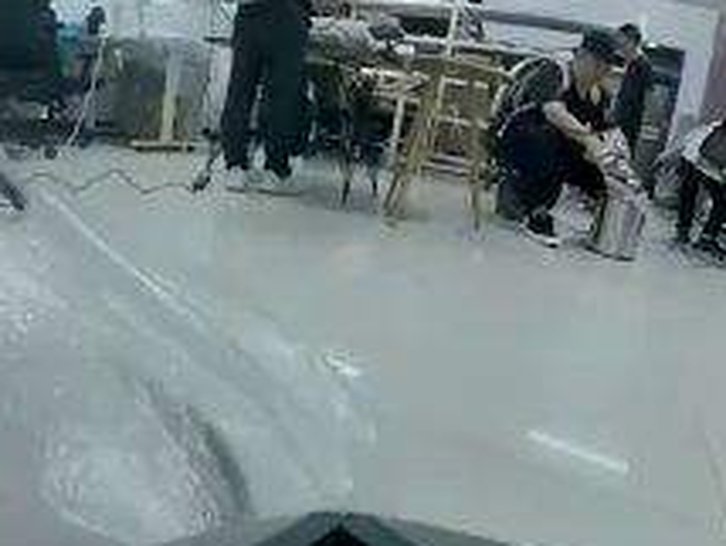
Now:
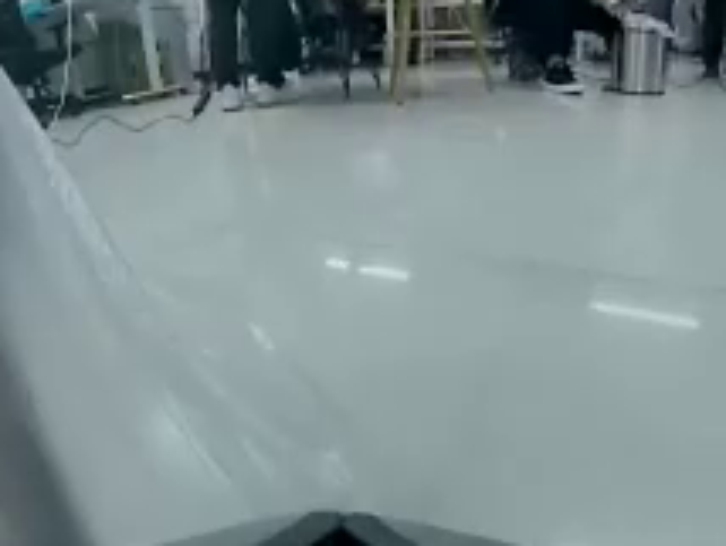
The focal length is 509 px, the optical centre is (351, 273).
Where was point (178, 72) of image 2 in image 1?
[189, 129]
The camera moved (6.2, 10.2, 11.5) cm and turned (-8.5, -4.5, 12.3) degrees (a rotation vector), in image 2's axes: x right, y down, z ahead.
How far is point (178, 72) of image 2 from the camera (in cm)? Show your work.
In image 1: (189, 129)
Lens distortion: too large to triangulate
Depth by eye ≈ 362.3 cm
